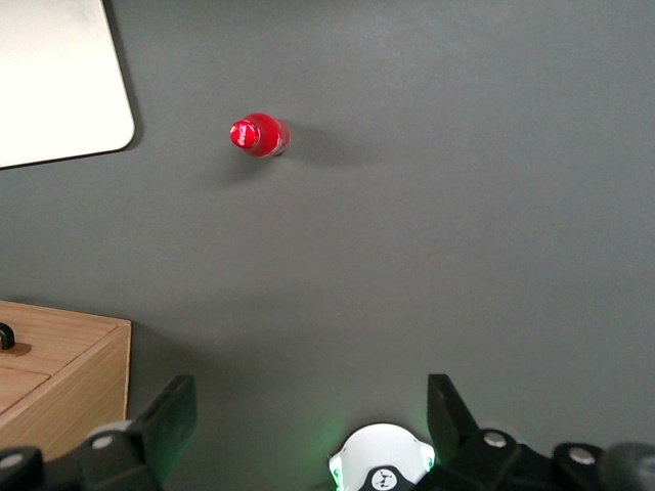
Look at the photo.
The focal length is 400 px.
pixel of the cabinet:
column 61, row 364
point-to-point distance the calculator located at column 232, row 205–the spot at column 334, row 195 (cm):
Calculator not visible.
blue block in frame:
No.
